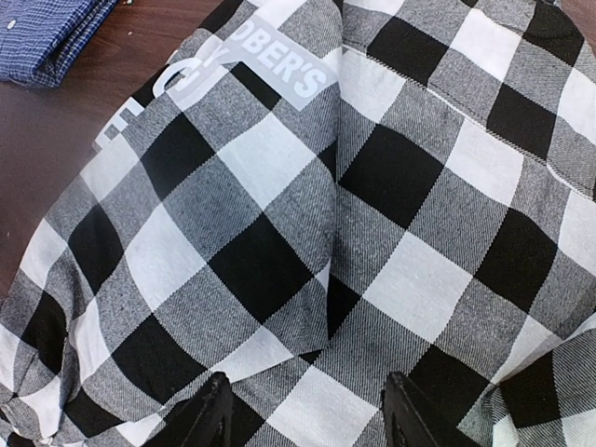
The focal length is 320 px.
camera image wise should i go up or down to be aiming at the shirt at (60, 36)
[A] up
[B] down
[A] up
camera image wise should i go up or down to be aiming at the checked cloth at (398, 221)
[A] down
[B] up
[B] up
Do you need to move left to be aligned with the checked cloth at (398, 221)?
[A] Yes
[B] No
[B] No
Would the gripper have to move left or right to meet the shirt at (60, 36)?
[A] left
[B] right
[A] left
What's the forward offset of the shirt at (60, 36) from the fingertips along the tool axis?
[A] 9.8 centimetres
[B] 17.3 centimetres
[B] 17.3 centimetres
how much further does the gripper need to advance to be level with the checked cloth at (398, 221)
[A] 4.8 centimetres
[B] 3.3 centimetres
[C] 7.0 centimetres
[C] 7.0 centimetres
